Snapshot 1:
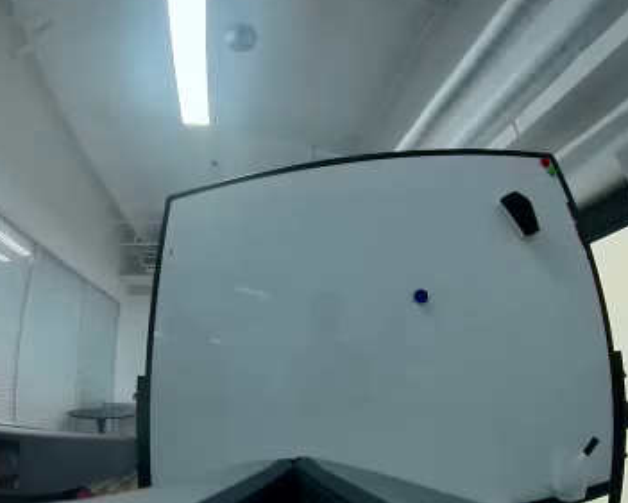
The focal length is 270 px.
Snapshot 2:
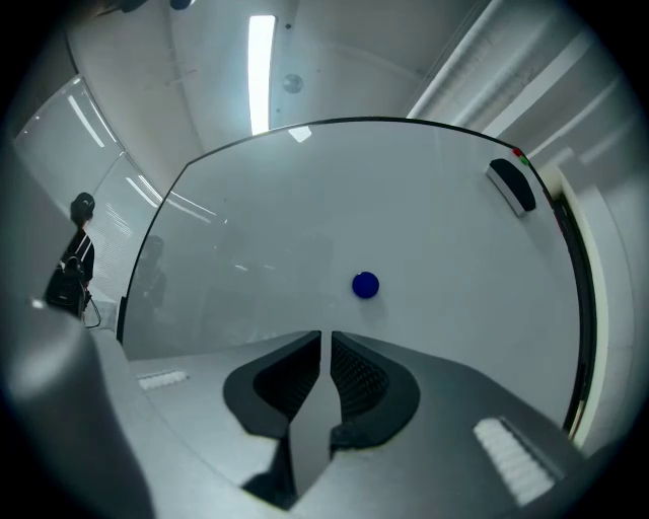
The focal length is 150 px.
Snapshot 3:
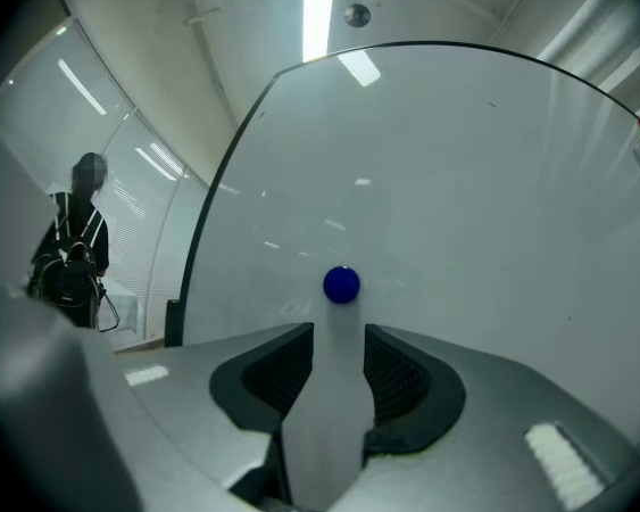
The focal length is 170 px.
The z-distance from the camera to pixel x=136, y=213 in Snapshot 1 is 3507 millimeters.
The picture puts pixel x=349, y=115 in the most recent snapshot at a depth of 163 millimeters.
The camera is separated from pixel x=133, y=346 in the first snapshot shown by 3404 millimeters.
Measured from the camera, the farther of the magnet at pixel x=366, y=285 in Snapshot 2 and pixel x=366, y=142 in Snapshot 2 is pixel x=366, y=142 in Snapshot 2.
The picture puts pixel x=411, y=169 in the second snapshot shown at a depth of 209 millimeters.
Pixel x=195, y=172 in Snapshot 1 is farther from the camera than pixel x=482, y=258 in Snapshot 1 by 2377 millimeters.
